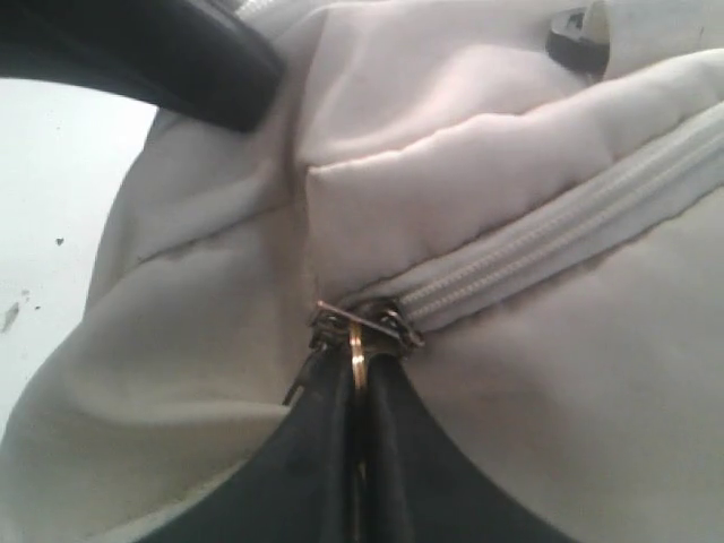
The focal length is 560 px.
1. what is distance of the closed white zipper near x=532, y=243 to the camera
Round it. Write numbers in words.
Twelve centimetres
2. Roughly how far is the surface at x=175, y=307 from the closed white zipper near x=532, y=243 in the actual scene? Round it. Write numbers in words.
Nine centimetres
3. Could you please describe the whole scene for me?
A pale, wrinkled fabric item with a zipper fills most of the view, lying on a white surface. Dark gripper parts reach in from the top left and the bottom, and the lower one is at the metal zipper pull.
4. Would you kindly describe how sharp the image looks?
Somewhat soft, with the dark parts nearest the camera blurred
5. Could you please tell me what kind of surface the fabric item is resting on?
A plain white surface with a few dark specks
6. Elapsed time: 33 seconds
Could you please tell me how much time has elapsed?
33 seconds
